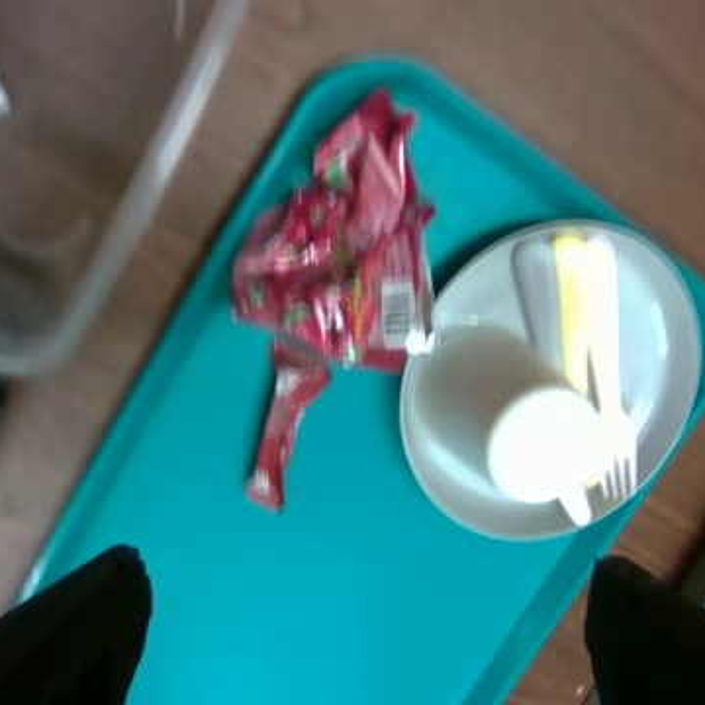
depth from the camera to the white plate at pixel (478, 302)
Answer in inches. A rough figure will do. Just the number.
14
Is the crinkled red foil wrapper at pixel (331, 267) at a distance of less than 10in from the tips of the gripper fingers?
Yes
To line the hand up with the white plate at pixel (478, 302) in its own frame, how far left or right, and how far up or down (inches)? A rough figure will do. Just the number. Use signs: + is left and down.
(-2, 2)
